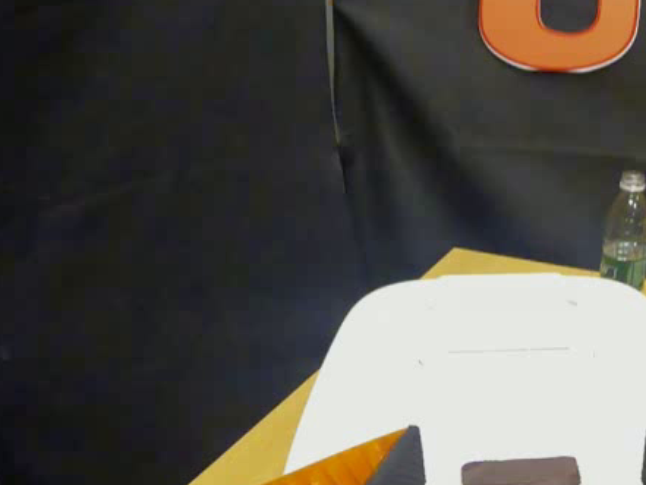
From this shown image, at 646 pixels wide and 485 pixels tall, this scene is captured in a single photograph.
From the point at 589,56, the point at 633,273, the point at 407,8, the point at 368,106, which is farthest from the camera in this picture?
the point at 368,106

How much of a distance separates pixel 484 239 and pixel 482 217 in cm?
5.1

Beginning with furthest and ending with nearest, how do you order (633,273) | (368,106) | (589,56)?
(368,106), (589,56), (633,273)

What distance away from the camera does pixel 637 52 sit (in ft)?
1.919

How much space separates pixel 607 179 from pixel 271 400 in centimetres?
85.7

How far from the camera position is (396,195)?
962 mm

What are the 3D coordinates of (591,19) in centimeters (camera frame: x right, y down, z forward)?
(41.4, -45.0, 62.6)

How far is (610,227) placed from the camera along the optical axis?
0.502 meters

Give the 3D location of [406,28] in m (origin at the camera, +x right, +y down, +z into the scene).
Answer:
(0.118, -0.451, 0.796)

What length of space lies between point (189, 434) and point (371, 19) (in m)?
0.982

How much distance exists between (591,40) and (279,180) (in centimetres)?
63.2

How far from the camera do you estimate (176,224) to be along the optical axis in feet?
2.666

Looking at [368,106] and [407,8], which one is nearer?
[407,8]

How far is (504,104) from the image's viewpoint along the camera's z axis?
0.758m

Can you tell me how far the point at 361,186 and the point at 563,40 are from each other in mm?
511

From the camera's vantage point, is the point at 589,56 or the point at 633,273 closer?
the point at 633,273

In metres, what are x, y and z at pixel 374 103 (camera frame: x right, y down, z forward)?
(0.086, -0.310, 0.901)

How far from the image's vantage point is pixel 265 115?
83.9 centimetres

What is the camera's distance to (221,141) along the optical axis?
0.814 metres

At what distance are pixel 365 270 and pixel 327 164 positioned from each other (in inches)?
10.95

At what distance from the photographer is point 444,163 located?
87.5cm

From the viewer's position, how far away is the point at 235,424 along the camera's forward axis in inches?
37.42
